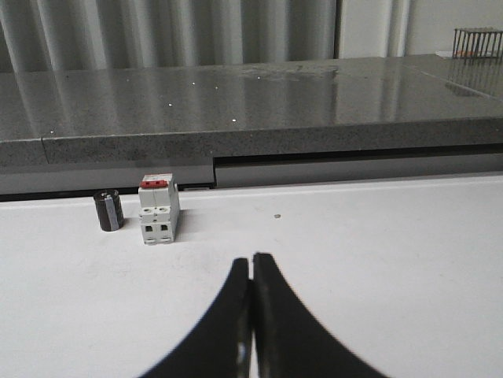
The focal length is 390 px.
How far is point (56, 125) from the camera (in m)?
0.589
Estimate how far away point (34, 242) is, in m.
0.480
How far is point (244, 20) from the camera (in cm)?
103.6
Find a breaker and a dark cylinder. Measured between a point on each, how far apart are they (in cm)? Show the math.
Breaker: at (158, 190), depth: about 45.0 cm
Dark cylinder: at (107, 201), depth: about 47.7 cm
Offset across the image: about 7.0 cm
Depth offset = 47.7 - 45.0 = 2.7 cm
Distance = sqrt(offset across the image^2 + depth offset^2) = sqrt(7.0^2 + 2.7^2) = 7.5 cm
